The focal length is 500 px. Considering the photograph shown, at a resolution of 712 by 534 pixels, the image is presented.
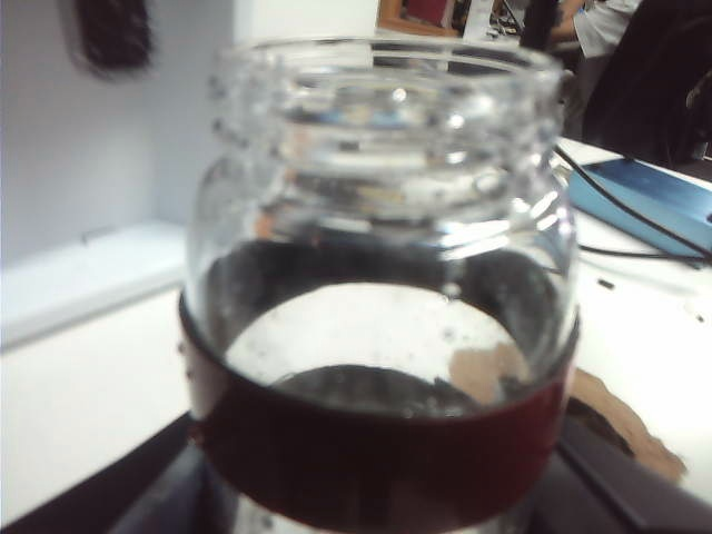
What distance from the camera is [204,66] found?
27.1 cm

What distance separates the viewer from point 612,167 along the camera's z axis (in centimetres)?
50.1

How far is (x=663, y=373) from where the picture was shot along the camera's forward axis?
1.044ft

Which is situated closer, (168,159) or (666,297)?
(168,159)

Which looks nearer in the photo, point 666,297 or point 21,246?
point 21,246

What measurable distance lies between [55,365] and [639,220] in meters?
0.456

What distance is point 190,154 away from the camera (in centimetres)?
30.4

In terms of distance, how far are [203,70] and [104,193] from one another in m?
0.097

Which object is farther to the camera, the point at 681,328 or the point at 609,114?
the point at 609,114

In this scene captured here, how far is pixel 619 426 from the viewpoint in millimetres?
272

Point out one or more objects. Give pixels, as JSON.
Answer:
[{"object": "water bottle", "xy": [378, 223]}]

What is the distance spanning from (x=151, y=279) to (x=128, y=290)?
0.015m

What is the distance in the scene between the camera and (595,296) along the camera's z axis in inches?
14.75

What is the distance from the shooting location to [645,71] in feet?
5.551

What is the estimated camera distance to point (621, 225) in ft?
1.520

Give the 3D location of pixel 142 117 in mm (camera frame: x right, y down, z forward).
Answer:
(-126, -86, 288)

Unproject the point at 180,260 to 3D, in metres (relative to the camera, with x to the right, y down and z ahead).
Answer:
(-0.119, -0.005, 0.325)

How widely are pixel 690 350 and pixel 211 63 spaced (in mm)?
348
